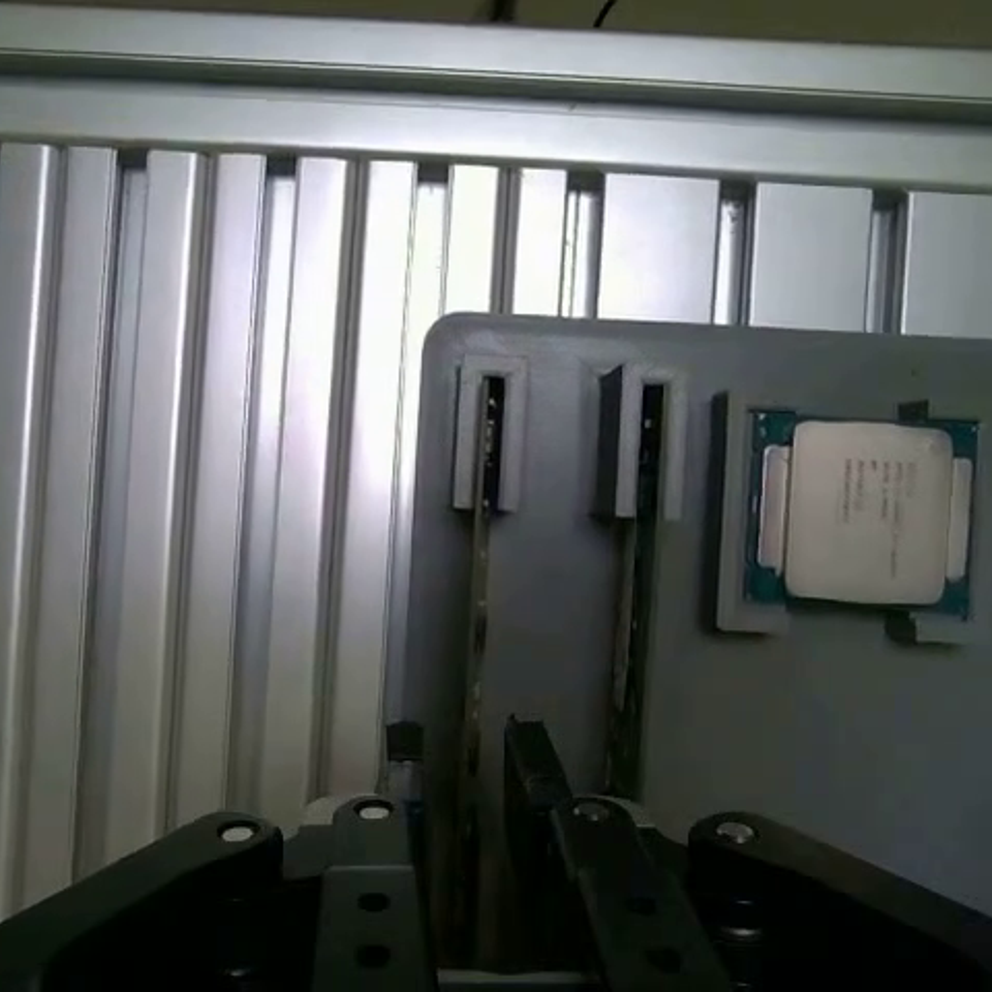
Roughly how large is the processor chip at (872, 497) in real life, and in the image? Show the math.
Physical size ≈ 4.2 cm
Endpoints: (868, 603), (875, 423)
Size in pixels = √((875 - 868)² + (603 - 423)²) = 180 px
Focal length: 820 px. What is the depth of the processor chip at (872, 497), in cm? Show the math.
Depth = focal length × physical size / size in pixels = 820 × 4.2 / 180 = 19.1 cm
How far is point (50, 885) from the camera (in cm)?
21.3
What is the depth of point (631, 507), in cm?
18.1
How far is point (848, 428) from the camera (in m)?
0.188
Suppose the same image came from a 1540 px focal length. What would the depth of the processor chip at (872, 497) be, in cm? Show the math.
Depth = focal length × physical size / size in pixels = 1540 × 4.2 / 180 = 35.9 cm
